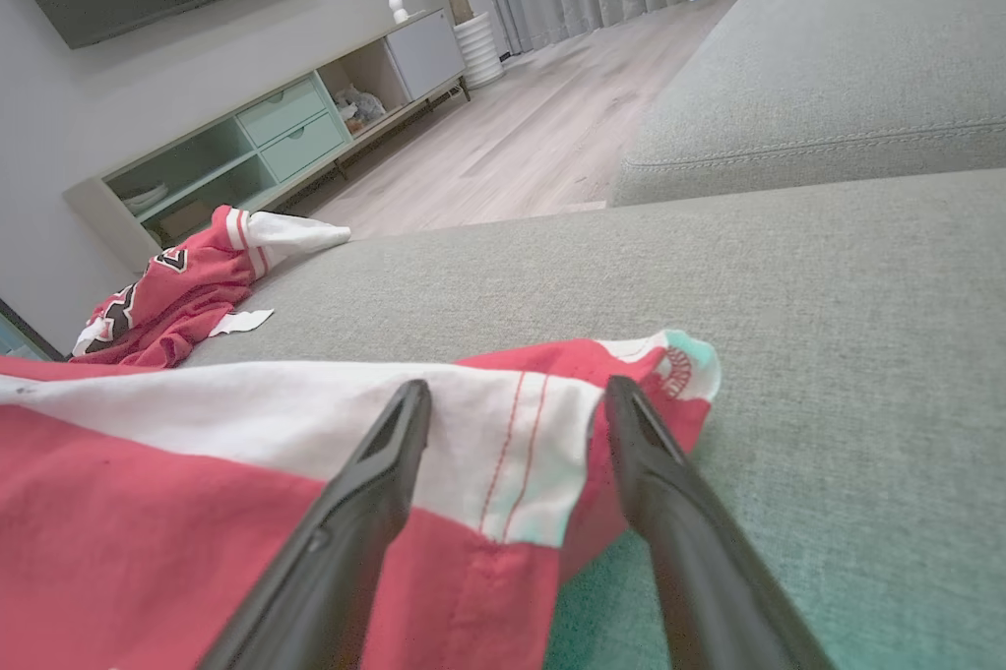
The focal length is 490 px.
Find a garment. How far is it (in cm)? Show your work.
Position in the image: (161, 314)
Edge pixels: (176, 247), (225, 315)
Apparent size = √((225 - 176)² + (315 - 247)²) = 84 px
True size ≈ 6.9 cm
Depth = focal length × true size / apparent size = 490 × 6.9 / 84 = 40.2 cm
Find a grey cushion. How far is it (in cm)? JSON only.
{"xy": [879, 68], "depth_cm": 37.1}
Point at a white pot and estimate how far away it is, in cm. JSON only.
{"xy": [476, 43], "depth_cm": 293.0}
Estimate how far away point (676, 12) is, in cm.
277.5
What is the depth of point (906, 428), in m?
0.124
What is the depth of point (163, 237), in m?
1.893
